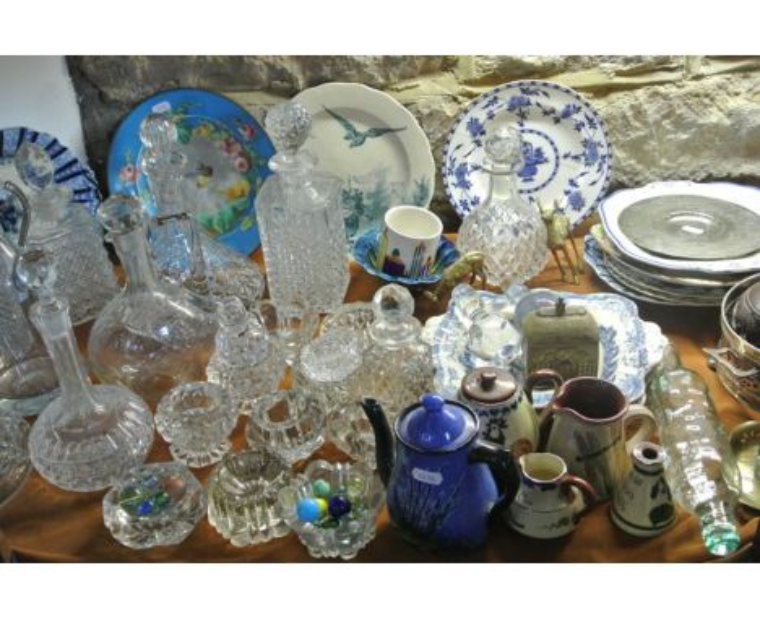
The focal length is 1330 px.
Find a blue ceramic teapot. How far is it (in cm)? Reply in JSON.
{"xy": [440, 473], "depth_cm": 128.6}
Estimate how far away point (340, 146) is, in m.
1.775
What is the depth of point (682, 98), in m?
1.842
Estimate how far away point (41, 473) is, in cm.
142.9
